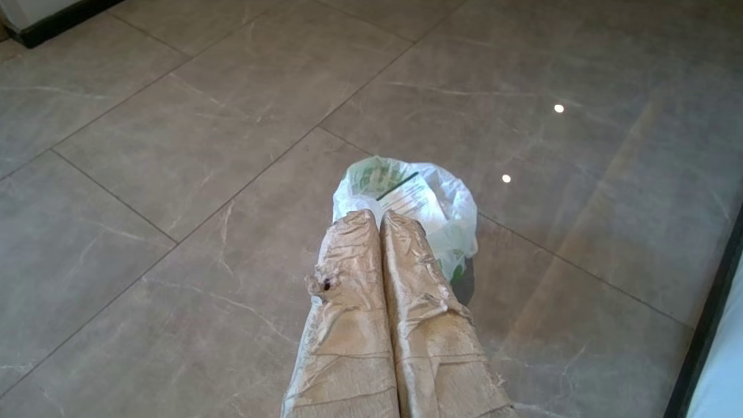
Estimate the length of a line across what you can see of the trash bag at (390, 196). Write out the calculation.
True size ≈ 23.0 cm
Edge pixels: (345, 173), (475, 239)
Size in the image = sqrt((475 - 345)^2 + (239 - 173)^2) = 146 px
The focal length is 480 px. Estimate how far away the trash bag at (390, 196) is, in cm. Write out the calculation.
Depth = focal length * true size / size in the image = 480 * 23.0 / 146 = 75.6 cm
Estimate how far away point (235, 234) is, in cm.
89.9
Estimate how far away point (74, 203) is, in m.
0.943
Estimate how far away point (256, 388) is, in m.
0.734
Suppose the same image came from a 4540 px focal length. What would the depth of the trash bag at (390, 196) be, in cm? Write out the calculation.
Depth = focal length * true size / size in the image = 4540 * 23.0 / 146 = 715.2 cm
